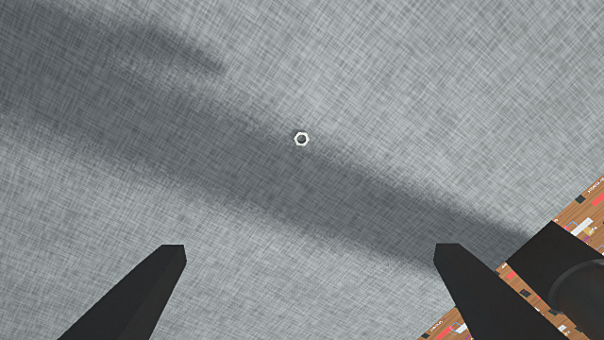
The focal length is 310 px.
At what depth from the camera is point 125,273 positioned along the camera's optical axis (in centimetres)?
34.8

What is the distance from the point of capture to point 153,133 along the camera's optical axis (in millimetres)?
288

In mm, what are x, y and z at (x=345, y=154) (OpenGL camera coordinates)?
(44, 15, -308)

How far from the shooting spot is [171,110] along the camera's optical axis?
28.1 cm

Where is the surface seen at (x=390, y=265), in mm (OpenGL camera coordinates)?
(105, -114, -369)

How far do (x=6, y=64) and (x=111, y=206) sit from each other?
0.146 meters

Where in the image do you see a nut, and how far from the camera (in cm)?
[301, 133], 29.0 cm

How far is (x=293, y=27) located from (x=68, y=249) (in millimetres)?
325

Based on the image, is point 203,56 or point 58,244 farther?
point 58,244

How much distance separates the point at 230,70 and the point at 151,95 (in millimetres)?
74

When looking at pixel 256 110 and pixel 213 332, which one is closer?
pixel 256 110

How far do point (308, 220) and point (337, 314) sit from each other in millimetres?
148

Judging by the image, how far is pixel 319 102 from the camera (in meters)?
0.286

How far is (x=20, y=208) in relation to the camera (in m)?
0.309

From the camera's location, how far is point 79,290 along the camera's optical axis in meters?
0.354

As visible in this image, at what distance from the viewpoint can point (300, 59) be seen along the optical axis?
270 millimetres

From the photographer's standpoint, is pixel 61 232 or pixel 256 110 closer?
pixel 256 110

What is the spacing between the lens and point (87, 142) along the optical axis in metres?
0.287
